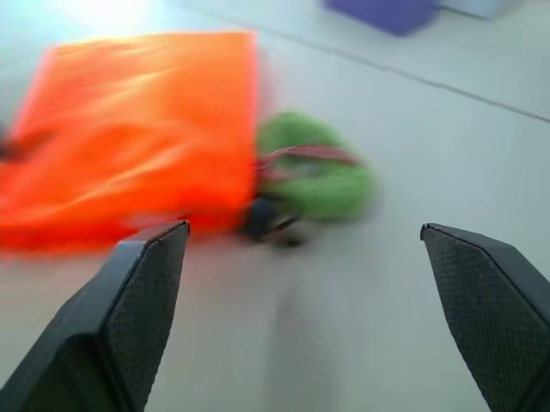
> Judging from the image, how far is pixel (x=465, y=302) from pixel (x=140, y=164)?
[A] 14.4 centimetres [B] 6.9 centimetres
[A]
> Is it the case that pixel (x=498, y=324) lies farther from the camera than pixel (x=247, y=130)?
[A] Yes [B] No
[B]
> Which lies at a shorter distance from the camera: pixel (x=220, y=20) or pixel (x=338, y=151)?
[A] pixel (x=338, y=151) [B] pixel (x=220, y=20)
[A]
